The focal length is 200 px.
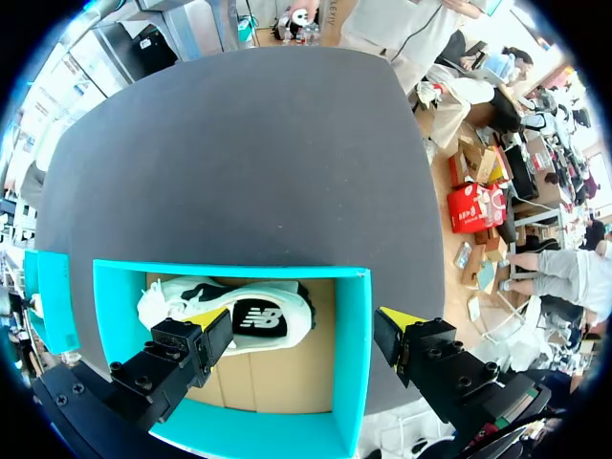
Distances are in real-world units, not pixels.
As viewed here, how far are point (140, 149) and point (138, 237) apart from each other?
8.87 inches

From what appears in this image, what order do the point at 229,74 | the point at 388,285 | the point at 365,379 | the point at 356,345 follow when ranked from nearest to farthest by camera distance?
1. the point at 365,379
2. the point at 356,345
3. the point at 388,285
4. the point at 229,74

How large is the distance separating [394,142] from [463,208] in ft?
3.493

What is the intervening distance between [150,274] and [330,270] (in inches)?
13.38

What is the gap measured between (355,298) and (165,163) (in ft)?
1.435

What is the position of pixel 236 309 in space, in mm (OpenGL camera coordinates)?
(-96, -107, -263)

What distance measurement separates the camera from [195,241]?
321mm

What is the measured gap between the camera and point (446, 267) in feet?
3.683

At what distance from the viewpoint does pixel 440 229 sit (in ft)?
1.165

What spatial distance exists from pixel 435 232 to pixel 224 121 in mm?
500

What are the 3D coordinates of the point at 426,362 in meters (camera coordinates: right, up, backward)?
(0.043, -0.046, -0.051)

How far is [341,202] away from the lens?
1.141 feet

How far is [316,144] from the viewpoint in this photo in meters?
0.363

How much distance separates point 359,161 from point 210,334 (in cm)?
37.2

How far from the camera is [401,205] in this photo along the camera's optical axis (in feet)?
1.166

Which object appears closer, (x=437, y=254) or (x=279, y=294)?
(x=279, y=294)

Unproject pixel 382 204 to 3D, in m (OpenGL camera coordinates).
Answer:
(0.145, 0.055, -0.353)

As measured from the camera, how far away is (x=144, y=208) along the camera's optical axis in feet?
1.057

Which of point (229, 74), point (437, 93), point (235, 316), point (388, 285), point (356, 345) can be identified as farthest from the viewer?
point (437, 93)

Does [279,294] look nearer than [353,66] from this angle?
Yes

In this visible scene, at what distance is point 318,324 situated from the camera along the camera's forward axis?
311 mm

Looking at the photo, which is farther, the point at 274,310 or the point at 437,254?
the point at 437,254

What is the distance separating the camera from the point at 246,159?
34.9 centimetres
